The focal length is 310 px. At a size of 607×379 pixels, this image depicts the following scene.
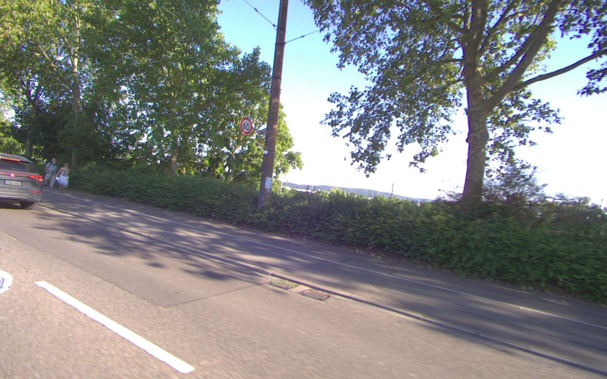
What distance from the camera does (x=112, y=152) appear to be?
22101 millimetres

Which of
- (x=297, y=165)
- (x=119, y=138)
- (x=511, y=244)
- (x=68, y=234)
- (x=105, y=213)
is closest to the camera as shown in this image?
(x=68, y=234)

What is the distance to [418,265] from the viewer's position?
8610 millimetres

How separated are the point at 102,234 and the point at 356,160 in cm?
794

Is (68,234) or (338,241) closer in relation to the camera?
(68,234)

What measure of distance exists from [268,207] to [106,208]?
6.56m

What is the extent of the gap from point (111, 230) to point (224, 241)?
3.11 m

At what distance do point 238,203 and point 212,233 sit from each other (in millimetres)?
2749

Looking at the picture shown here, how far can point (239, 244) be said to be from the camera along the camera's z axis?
27.6 feet

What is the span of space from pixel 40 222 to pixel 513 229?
12.5m

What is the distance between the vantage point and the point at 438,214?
928cm

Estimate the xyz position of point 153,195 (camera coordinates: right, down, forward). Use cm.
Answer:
(-718, -12, 1480)

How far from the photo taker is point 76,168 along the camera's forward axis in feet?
71.0

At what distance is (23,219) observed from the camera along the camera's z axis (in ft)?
27.7

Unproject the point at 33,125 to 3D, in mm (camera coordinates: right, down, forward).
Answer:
(-21529, -5551, 24706)

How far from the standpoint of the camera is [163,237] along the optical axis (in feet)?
27.1

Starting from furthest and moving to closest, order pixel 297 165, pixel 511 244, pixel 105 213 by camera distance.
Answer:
pixel 297 165 → pixel 105 213 → pixel 511 244

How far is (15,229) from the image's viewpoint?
6916mm

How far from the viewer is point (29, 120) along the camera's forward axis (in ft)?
78.7

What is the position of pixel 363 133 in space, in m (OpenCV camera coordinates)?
(2.17, -2.28, 11.52)

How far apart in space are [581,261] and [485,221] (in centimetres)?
205

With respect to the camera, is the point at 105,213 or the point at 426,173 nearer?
the point at 105,213

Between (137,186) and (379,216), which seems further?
(137,186)
